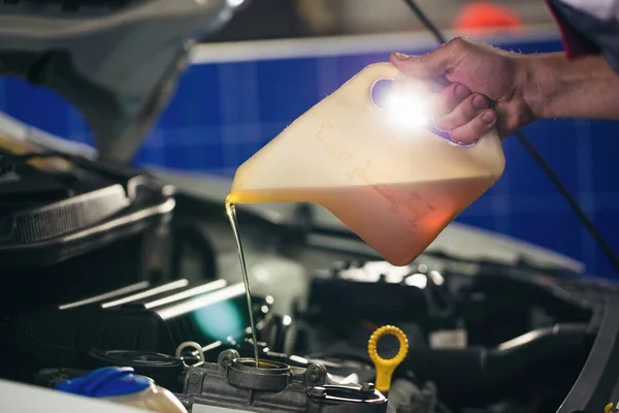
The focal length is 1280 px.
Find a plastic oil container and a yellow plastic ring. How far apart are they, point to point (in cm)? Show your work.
Plastic oil container: pixel (372, 166), depth ≈ 117.2 cm
Yellow plastic ring: pixel (376, 341), depth ≈ 123.5 cm
Difference across the image ≈ 16.6 cm
Depth difference = 123.5 − 117.2 = 6.3 cm
Straight-line distance = √(difference across the image² + depth difference²) = √(16.6² + 6.3²) = 17.8 cm
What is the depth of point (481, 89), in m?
1.223
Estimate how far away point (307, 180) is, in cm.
116.2
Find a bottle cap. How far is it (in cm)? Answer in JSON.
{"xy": [106, 383], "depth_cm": 106.5}
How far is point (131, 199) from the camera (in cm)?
158.3
